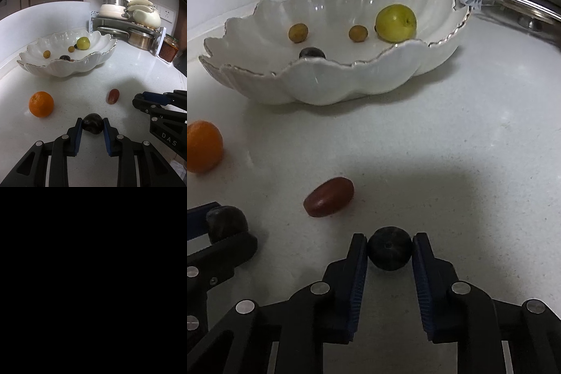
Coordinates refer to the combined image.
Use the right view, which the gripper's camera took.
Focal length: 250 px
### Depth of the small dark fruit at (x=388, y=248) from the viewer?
approx. 11.6 centimetres

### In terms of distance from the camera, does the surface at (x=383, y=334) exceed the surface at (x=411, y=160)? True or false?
false

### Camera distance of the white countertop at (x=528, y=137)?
approx. 17.9 centimetres

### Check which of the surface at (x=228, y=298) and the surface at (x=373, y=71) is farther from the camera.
the surface at (x=373, y=71)

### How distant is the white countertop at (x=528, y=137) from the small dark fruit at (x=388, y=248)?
approx. 15.4 centimetres

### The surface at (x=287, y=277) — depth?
approx. 13.0 centimetres

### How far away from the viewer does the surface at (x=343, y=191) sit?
approx. 14.6 centimetres

